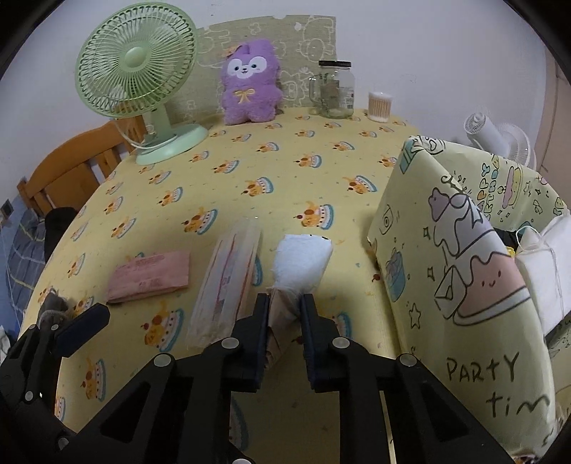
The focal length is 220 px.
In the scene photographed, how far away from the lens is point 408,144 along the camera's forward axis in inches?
3.70

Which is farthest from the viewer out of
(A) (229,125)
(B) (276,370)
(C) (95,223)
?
(A) (229,125)

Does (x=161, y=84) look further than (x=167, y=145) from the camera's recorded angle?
No

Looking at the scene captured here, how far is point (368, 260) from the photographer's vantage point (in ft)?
0.545

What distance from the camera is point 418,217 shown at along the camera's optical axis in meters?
0.091

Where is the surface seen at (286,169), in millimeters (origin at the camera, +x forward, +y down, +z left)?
(268, -97, -3)

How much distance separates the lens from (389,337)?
0.123 meters

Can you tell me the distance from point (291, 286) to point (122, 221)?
0.250 m

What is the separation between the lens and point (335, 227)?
19.4 centimetres

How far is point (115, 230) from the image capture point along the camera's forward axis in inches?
8.75

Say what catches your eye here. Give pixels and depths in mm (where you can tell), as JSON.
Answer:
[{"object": "yellow cake-print tabletop", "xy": [250, 171], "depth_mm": 272}, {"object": "flat pink printed packet", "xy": [150, 277], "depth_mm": 158}, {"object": "folded white cloth", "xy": [546, 271]}]

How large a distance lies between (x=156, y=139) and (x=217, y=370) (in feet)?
1.565

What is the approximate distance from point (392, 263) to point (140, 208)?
0.960ft

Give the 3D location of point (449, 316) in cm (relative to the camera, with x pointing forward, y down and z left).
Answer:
(6.5, 2.8, -6.5)

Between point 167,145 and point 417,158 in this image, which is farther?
point 167,145

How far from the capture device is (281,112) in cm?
47.2

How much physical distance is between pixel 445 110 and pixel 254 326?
803 millimetres

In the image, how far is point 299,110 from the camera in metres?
0.481
